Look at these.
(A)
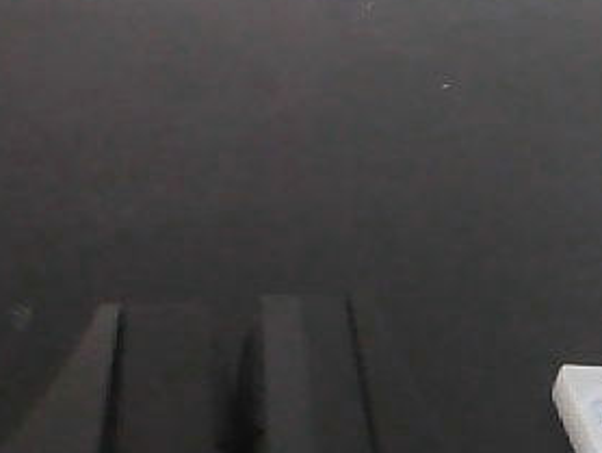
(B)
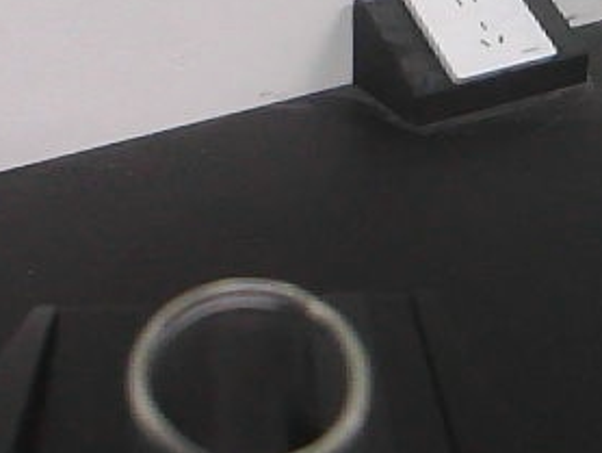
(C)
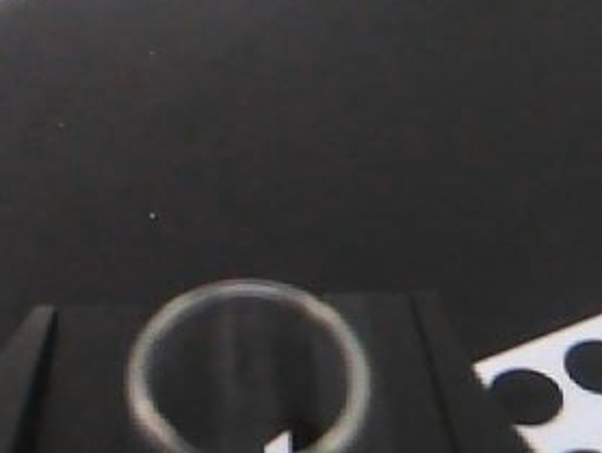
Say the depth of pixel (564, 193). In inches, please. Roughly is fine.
22
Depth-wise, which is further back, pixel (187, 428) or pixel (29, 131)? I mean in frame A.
pixel (29, 131)
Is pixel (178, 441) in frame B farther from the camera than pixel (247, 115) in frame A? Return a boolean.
False
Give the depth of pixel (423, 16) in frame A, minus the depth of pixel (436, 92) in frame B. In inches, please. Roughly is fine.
-4
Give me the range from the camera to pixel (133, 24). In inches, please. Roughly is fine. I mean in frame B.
28
